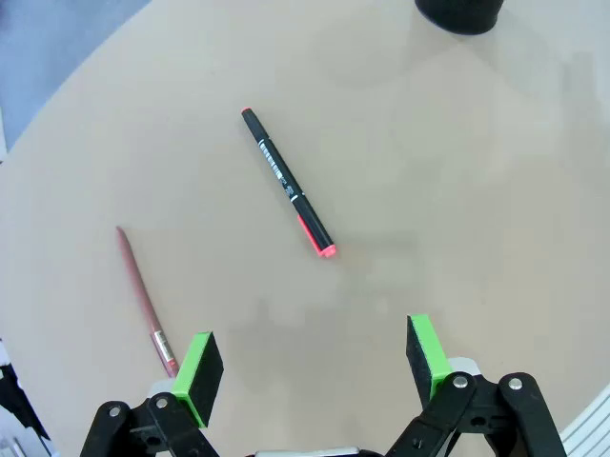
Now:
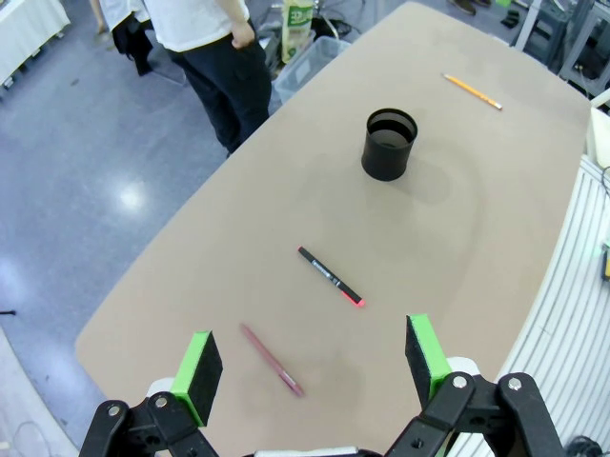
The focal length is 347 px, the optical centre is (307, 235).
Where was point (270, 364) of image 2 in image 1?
[142, 309]
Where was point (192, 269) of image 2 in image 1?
[88, 126]
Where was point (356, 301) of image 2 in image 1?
[321, 246]
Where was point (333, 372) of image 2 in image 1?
[236, 364]
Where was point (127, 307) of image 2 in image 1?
[17, 172]
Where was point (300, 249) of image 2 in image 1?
[245, 113]
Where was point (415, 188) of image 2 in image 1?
[503, 58]
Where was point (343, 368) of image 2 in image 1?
[256, 364]
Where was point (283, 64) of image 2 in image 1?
out of view
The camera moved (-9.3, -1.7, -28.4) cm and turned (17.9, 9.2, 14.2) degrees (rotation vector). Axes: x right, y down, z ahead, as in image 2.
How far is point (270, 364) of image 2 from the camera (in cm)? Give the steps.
Same point in image 1: (142, 309)
Lens distortion: too large to triangulate
Depth by eye ≈ 49.1 cm
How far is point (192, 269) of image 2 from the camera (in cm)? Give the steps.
Same point in image 1: (88, 126)
Lens distortion: too large to triangulate
Depth by eye ≈ 55.5 cm
